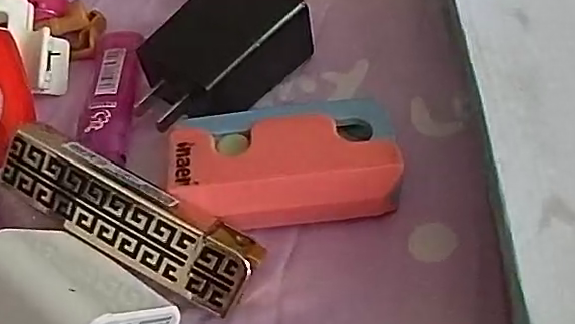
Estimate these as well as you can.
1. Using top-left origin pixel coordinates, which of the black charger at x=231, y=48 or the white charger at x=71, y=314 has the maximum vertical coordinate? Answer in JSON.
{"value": "the white charger"}
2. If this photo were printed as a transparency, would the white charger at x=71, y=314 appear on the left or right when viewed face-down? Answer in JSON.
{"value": "right"}
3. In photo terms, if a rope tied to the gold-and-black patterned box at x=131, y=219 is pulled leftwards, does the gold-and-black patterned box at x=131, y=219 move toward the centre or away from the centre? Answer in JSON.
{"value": "away from the centre"}
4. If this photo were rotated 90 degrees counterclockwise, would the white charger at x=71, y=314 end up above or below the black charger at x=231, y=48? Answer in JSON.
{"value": "below"}
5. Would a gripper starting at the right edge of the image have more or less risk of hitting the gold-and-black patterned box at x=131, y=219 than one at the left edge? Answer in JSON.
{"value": "less"}
